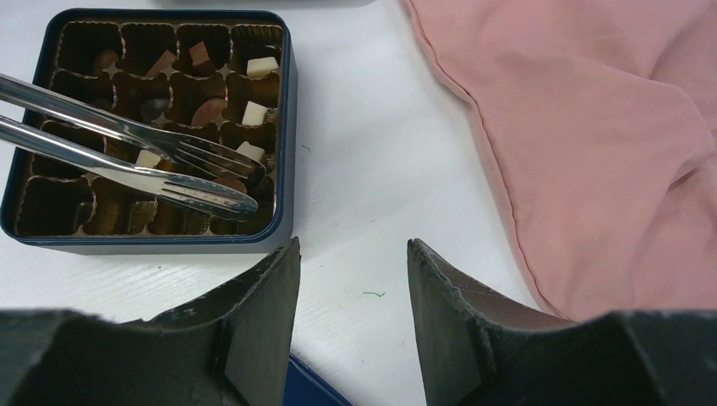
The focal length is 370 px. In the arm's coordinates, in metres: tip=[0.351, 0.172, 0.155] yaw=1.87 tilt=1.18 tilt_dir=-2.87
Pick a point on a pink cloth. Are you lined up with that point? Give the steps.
Pink cloth: pixel (583, 76)
Spot straight below the gripper: (343, 278)
Error right in the image ≈ 0.198 m
Error up in the image ≈ 0.162 m
Image right, in the arm's axes = (cos(yaw), sin(yaw)) = (cos(1.87), sin(1.87)) = (-0.295, 0.956)
Image up, in the arm's axes = (-sin(yaw), cos(yaw)) = (-0.956, -0.295)
Move = error right * image right + error up * image up = 0.198 * (-0.295, 0.956) + 0.162 * (-0.956, -0.295) = (-0.213, 0.141) m
Target = tip + move = (0.351, 0.172) + (-0.213, 0.141) = (0.138, 0.313) m
Distance to move = sqrt((-0.213)^2 + 0.141^2) = 0.255 m
Lined up (within 0.02 m)? 0.255 >= 0.02, so no
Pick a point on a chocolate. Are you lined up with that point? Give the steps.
Chocolate: pixel (210, 106)
Spot straight below the gripper: (343, 278)
Error right in the image ≈ -0.112 m
Error up in the image ≈ 0.138 m
Image right, in the arm's axes = (cos(yaw), sin(yaw)) = (cos(1.87), sin(1.87)) = (-0.295, 0.956)
Image up, in the arm's axes = (-sin(yaw), cos(yaw)) = (-0.956, -0.295)
Move = error right * image right + error up * image up = -0.112 * (-0.295, 0.956) + 0.138 * (-0.956, -0.295) = (-0.099, -0.148) m
Target = tip + move = (0.351, 0.172) + (-0.099, -0.148) = (0.252, 0.024) m
Distance to move = sqrt((-0.099)^2 + (-0.148)^2) = 0.178 m
Lined up (within 0.02 m)? 0.178 >= 0.02, so no
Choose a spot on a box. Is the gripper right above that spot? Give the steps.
Box: pixel (70, 211)
Spot straight below the gripper: (343, 278)
Error right in the image ≈ -0.213 m
Error up in the image ≈ 0.049 m
Image right, in the arm's axes = (cos(yaw), sin(yaw)) = (cos(1.87), sin(1.87)) = (-0.295, 0.956)
Image up, in the arm's axes = (-sin(yaw), cos(yaw)) = (-0.956, -0.295)
Move = error right * image right + error up * image up = -0.213 * (-0.295, 0.956) + 0.049 * (-0.956, -0.295) = (0.016, -0.218) m
Target = tip + move = (0.351, 0.172) + (0.016, -0.218) = (0.367, -0.046) m
Distance to move = sqrt(0.016^2 + (-0.218)^2) = 0.219 m
Lined up (within 0.02 m)? 0.219 >= 0.02, so no
